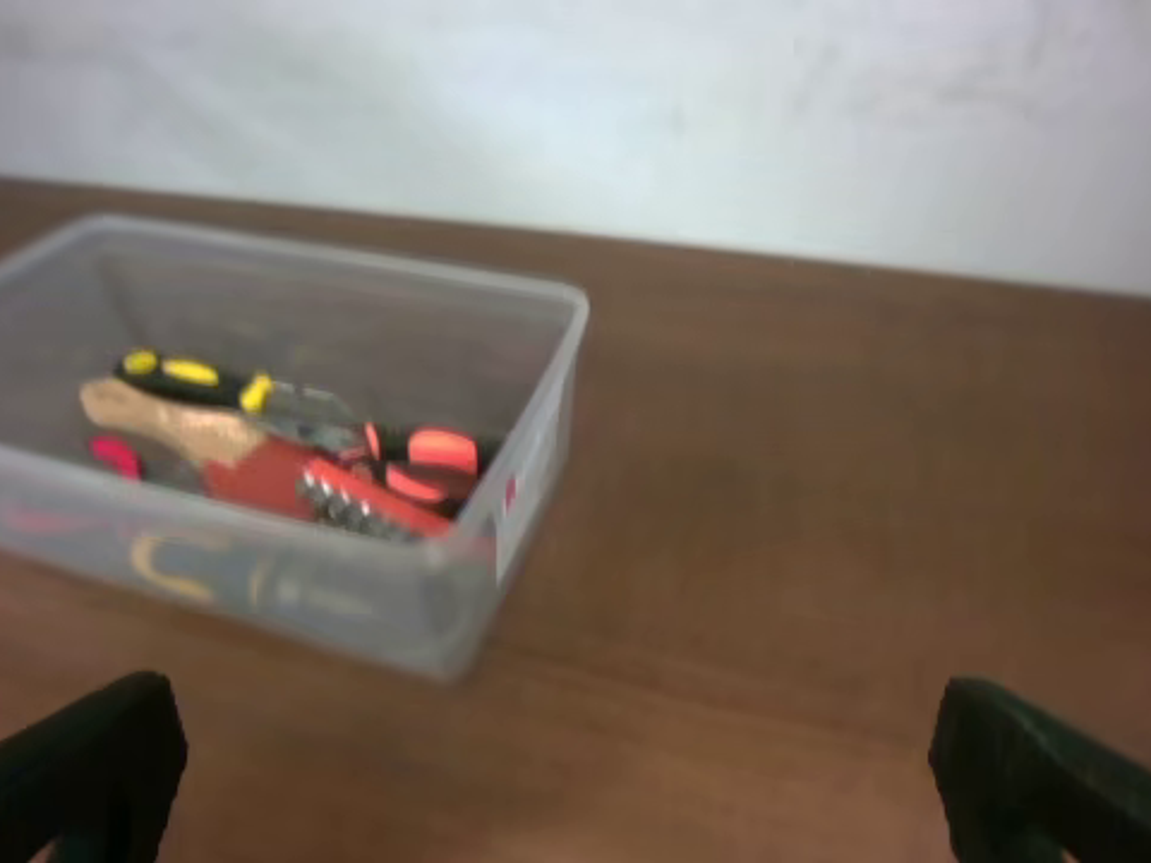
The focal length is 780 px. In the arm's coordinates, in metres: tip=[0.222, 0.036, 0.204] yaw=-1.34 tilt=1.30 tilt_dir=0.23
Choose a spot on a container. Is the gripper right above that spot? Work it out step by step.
Container: pixel (444, 344)
Spot straight below the gripper: below the image
Error right in the image ≈ -0.066 m
Error up in the image ≈ 0.311 m
Image right, in the arm's axes = (cos(yaw), sin(yaw)) = (cos(-1.34), sin(-1.34)) = (0.229, -0.973)
Image up, in the arm's axes = (-sin(yaw), cos(yaw)) = (0.973, 0.229)
Move = error right × image right + error up × image up = -0.066 × (0.229, -0.973) + 0.311 × (0.973, 0.229) = (0.287, 0.135) m
Target = tip + move = (0.222, 0.036) + (0.287, 0.135) = (0.509, 0.171) m
Distance to move = √(0.287² + 0.135²) = 0.317 m
Lined up (within 0.02 m)? 0.317 ≥ 0.02, so no
